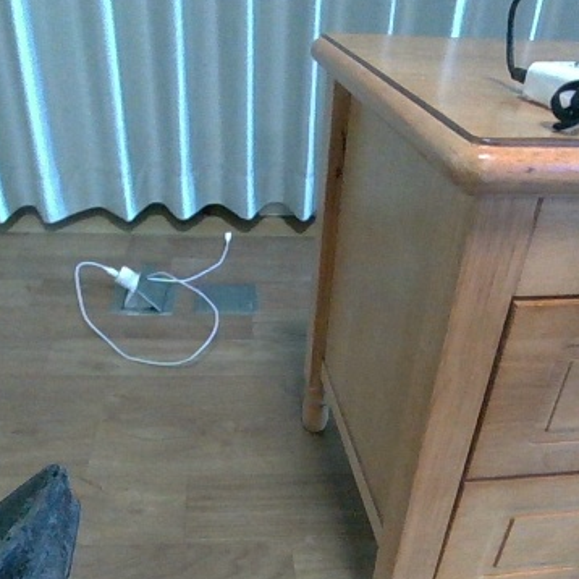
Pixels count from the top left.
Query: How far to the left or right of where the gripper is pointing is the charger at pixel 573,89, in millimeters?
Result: About 155 millimeters right, I think.
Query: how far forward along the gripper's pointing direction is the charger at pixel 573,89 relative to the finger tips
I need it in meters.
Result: I'd say 0.294 meters.
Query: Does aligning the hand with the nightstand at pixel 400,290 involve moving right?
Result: yes
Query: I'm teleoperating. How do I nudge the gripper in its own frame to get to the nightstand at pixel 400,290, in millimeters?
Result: Move the gripper 90 millimeters right, 126 millimeters down and 370 millimeters forward.
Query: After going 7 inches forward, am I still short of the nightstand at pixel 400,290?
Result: yes
